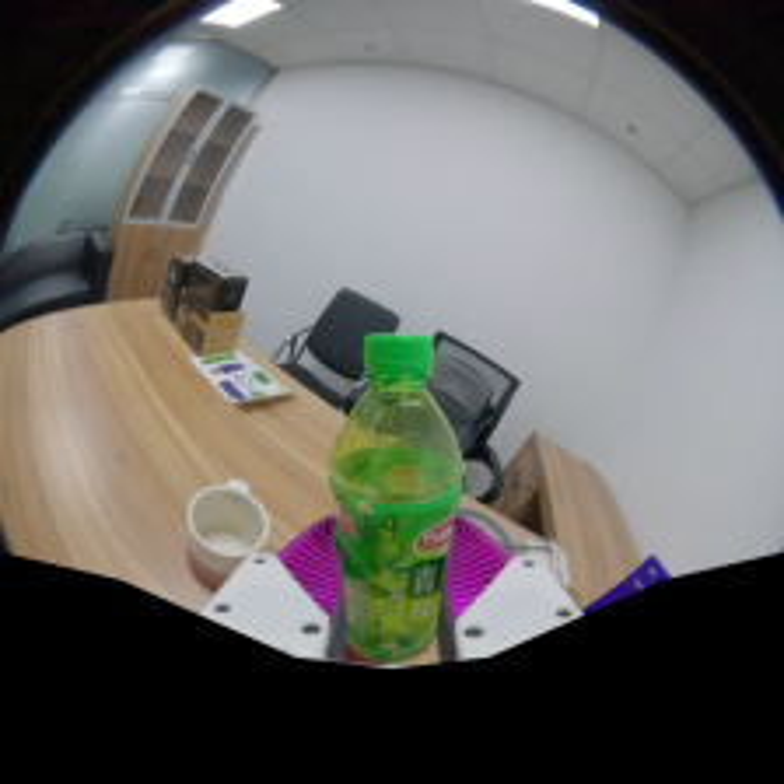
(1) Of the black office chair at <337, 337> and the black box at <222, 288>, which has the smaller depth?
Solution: The black box.
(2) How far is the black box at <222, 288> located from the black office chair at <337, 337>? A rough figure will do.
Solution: 40 inches.
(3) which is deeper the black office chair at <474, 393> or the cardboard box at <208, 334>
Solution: The black office chair.
